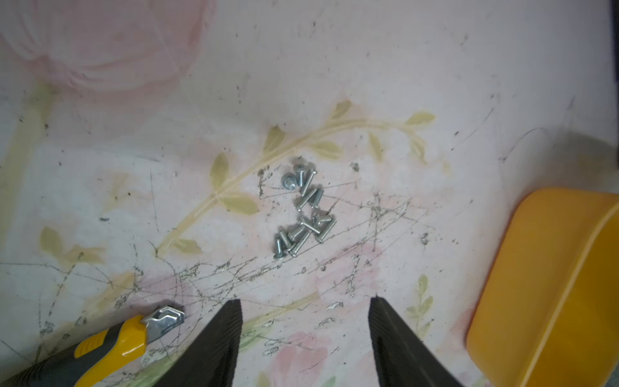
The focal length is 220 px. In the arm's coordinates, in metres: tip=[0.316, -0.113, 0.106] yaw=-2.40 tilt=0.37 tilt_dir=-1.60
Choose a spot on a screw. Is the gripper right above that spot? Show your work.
Screw: pixel (306, 198)
Going straight down, the gripper lands at: (277, 231)
Offset right in the image ≈ 0.024 m
Offset up in the image ≈ 0.026 m
Image right, in the arm's axes = (cos(yaw), sin(yaw)) = (cos(-2.40), sin(-2.40)) = (-0.737, -0.675)
Image up, in the arm's axes = (-sin(yaw), cos(yaw)) = (0.675, -0.737)
Move = offset right · image right + offset up · image up = 0.024 · (-0.737, -0.675) + 0.026 · (0.675, -0.737) = (0.000, -0.035) m
New position = tip + move = (0.316, -0.113) + (0.000, -0.035) = (0.316, -0.148) m
Distance to move = √(0.000² + (-0.035)²) = 0.035 m
Lined up (within 0.02 m)? 0.035 ≥ 0.02, so no
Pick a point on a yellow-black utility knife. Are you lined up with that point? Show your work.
Yellow-black utility knife: pixel (78, 367)
Going straight down, the gripper lands at: (277, 231)
Offset right in the image ≈ -0.139 m
Offset up in the image ≈ -0.072 m
Image right, in the arm's axes = (cos(yaw), sin(yaw)) = (cos(-2.40), sin(-2.40)) = (-0.737, -0.675)
Image up, in the arm's axes = (-sin(yaw), cos(yaw)) = (0.675, -0.737)
Move = offset right · image right + offset up · image up = -0.139 · (-0.737, -0.675) + (-0.072) · (0.675, -0.737) = (0.054, 0.147) m
New position = tip + move = (0.316, -0.113) + (0.054, 0.147) = (0.370, 0.034) m
Distance to move = √(0.054² + 0.147²) = 0.157 m
Lined up (within 0.02 m)? 0.157 ≥ 0.02, so no
